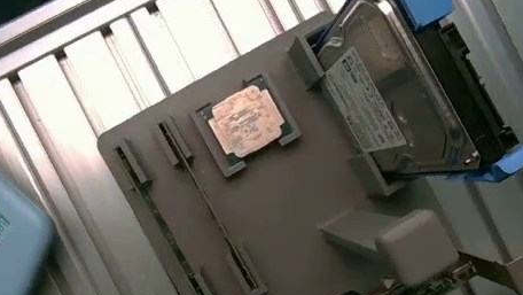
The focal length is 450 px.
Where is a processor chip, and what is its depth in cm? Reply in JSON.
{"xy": [248, 119], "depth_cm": 32.8}
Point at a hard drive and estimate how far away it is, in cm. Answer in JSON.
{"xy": [404, 85], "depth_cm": 21.9}
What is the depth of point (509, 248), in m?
0.356
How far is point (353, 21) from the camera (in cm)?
23.1
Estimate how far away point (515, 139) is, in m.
0.199
